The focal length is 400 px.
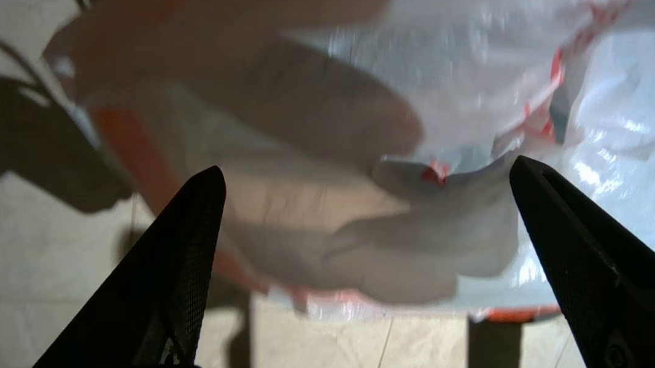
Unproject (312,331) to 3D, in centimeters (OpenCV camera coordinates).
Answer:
(-1.9, 17.7, 47.5)

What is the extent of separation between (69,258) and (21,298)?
6.0cm

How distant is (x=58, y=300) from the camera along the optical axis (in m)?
0.388

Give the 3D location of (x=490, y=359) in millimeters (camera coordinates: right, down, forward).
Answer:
(233, 252, 561)

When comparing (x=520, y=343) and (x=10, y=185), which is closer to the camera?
(x=10, y=185)

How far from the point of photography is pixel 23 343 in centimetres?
39.1

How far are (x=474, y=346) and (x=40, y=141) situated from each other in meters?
0.562

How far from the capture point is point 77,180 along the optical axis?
1.181 ft

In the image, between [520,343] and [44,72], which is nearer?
[44,72]

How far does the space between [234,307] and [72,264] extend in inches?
6.46

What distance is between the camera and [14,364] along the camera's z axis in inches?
15.54

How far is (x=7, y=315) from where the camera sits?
38.0 centimetres

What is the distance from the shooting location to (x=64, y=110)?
0.342 m

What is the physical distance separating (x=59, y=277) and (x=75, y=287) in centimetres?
1.7

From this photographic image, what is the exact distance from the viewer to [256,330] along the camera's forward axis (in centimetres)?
45.5

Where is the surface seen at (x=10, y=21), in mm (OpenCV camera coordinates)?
(-249, -128, 316)

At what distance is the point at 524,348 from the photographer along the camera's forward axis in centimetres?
57.4

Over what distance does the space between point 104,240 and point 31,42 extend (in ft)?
0.591

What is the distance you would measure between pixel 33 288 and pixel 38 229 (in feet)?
0.203

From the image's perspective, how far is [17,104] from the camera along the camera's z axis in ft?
1.088
